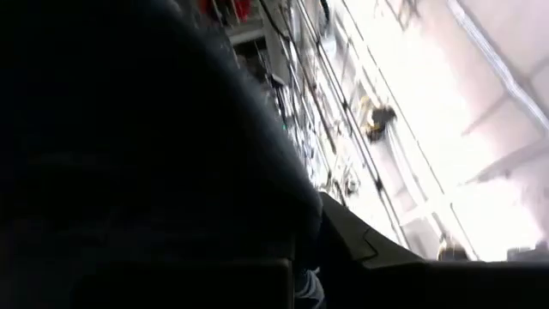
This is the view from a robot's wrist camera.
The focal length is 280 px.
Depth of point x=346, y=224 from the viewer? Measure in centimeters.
7.6 cm.
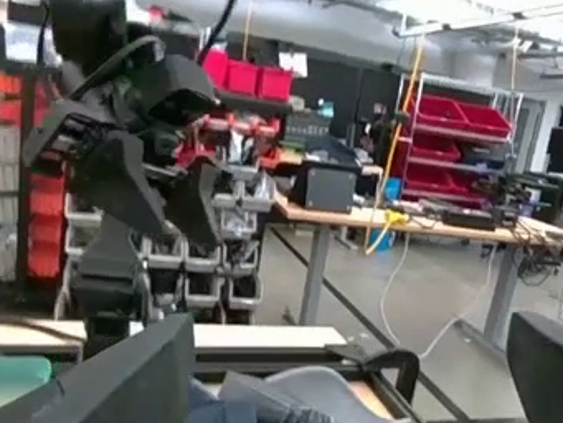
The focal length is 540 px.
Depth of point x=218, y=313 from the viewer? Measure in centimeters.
243.0 cm.
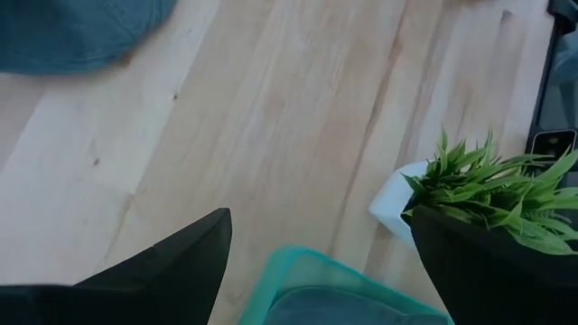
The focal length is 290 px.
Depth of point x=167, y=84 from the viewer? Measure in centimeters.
26.0 cm.
